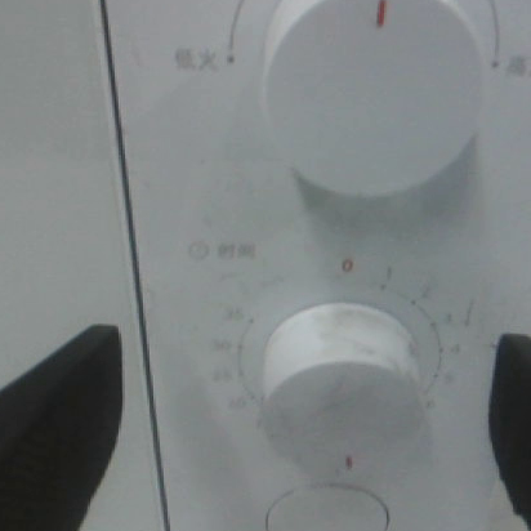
* **Own-frame vertical gripper shift toward the small rounded button:** down
* **tool tip to the small rounded button along axis (centimeters):** 4
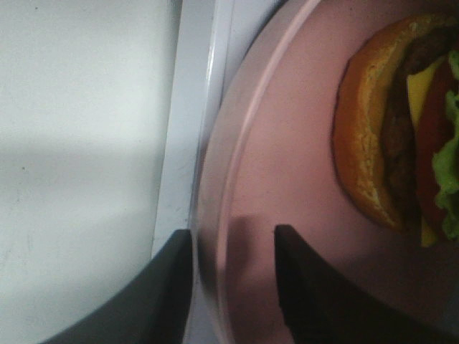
* **Own-frame vertical gripper shift toward the burger seen at (387, 128):** up
* **tool tip to the burger seen at (387, 128) along axis (centimeters):** 4
